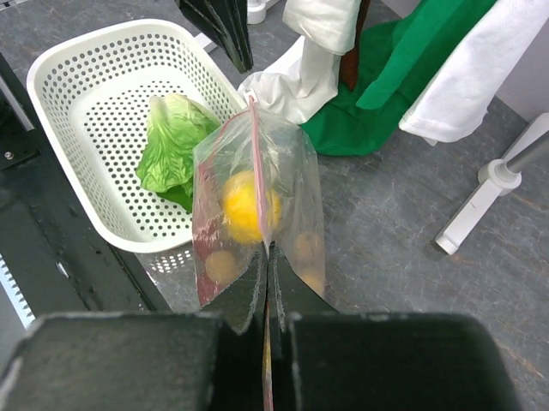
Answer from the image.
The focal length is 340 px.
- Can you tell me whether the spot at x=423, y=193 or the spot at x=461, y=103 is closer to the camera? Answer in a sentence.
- In the comparison between the spot at x=423, y=193 and the spot at x=461, y=103, the closer to the camera is the spot at x=461, y=103.
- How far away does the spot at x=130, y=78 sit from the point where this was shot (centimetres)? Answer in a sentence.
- From the viewpoint of this photo, the spot at x=130, y=78 is 55.8cm away.
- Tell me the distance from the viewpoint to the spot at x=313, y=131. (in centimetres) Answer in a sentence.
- From the lens, the spot at x=313, y=131 is about 53.7cm away.
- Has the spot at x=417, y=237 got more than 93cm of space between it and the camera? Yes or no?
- no
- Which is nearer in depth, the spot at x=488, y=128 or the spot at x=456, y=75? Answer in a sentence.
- Comparing how far the spot at x=488, y=128 and the spot at x=456, y=75 are from the camera, the nearer is the spot at x=456, y=75.
